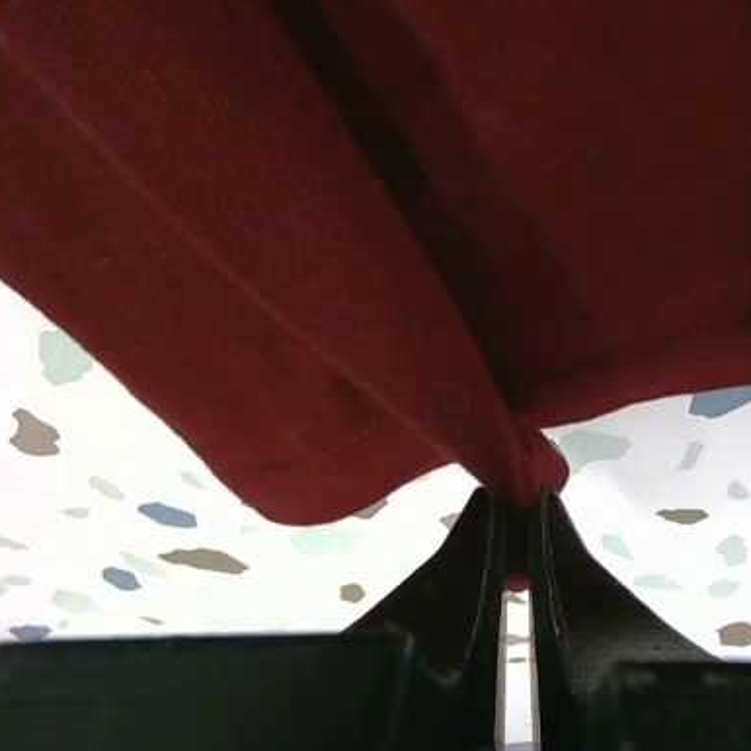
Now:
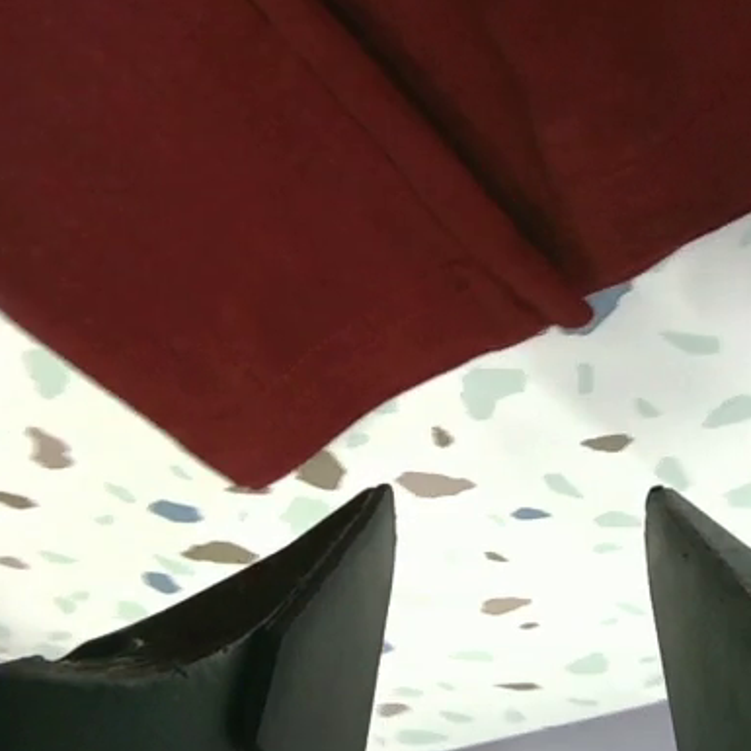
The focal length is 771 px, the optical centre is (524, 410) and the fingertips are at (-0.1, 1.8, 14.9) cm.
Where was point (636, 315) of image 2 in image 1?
out of view
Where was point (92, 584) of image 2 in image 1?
[36, 571]
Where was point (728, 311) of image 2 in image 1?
out of view
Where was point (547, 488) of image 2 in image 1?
[601, 547]
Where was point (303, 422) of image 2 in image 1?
[357, 483]
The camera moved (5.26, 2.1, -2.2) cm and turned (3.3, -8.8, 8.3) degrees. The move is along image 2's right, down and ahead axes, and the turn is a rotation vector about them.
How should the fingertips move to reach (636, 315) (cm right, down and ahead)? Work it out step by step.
Same point in image 1: out of view, so can't triangulate
Depth ~ 17.7 cm
Right of the camera = (x - centre x) * depth / focal length = (636 - 524) * 17.7 / 771 = 2.6 cm
Down from the camera = (y - centre y) * depth / focal length = (315 - 410) * 17.7 / 771 = -2.2 cm
Offset = (right, down, depth) - fingertips = (2.6, -2.2, 17.7) - (-0.1, 1.8, 14.9) = (2.7, -4.0, 2.8) cm
Between the fingers? no
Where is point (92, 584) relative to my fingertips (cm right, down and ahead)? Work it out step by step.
Same point in image 1: (36, 571)
Lens distortion: small
Corrected for the turn = (36, 571) rotated by (-3.3, 8.8, -8.3) degrees = (211, 660)
Shift in x = 211 - 92 = 119 px
Pixels from centre = 211 - 524 = -313 px
Depth = (focal length * move right - pixels from centre * move ahead) / shift = (771 * 5.26 - (-313) * (-2.2)) / 119 = (4055.46 - 688.6) / 119 = 3366.86 / 119 = 28.3 cm
Right of the camera ~ -16.1 cm
Down from the camera ~ 6.5 cm
Offset = (right, down, depth) - fingertips = (-16.1, 6.5, 28.3) - (-0.1, 1.8, 14.9) = (-16.0, 4.7, 13.4) cm
Between the fingers? no
